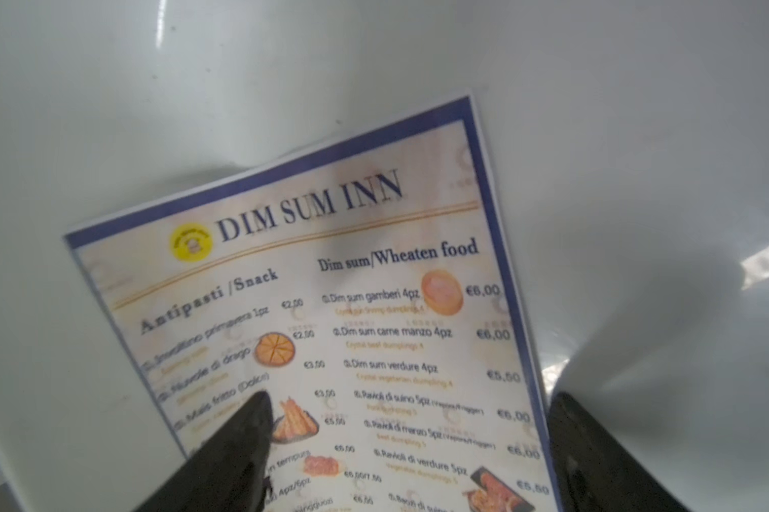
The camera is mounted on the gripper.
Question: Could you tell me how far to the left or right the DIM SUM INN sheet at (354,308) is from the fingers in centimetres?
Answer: left by 2.3

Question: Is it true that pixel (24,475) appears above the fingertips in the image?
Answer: no

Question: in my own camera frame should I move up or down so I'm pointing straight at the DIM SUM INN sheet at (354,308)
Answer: up

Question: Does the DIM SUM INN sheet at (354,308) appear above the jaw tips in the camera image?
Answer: yes

